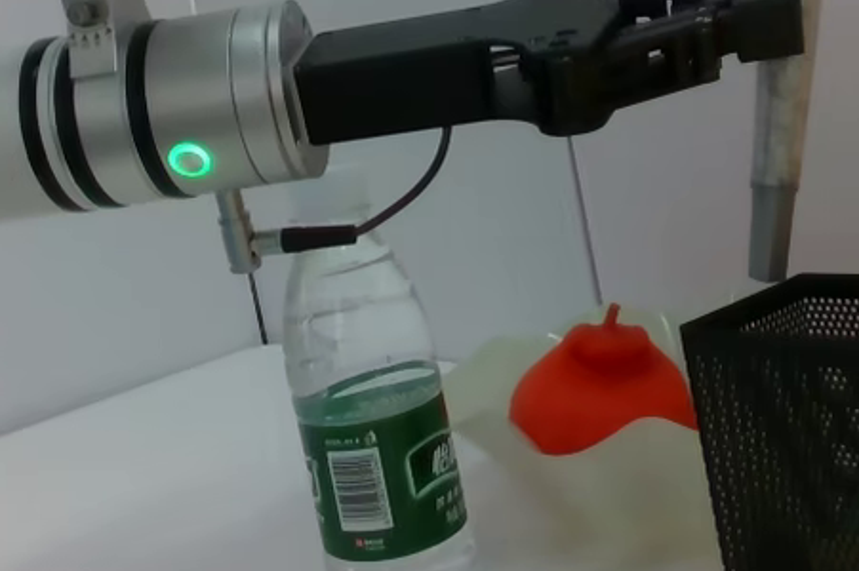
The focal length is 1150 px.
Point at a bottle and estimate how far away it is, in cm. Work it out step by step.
Pixel: (362, 370)
Endpoints: (303, 443), (447, 414)
Size in pixels = sqrt((447 - 303)**2 + (443 - 414)**2) = 147 px
Real size ~ 5.7 cm
Depth = focal length * real size / size in pixels = 1150 * 5.7 / 147 = 44.6 cm
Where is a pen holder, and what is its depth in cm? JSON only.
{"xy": [837, 393], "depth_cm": 33.0}
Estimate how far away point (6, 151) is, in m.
0.386
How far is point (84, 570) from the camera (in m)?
0.565
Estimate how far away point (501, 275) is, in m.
0.762
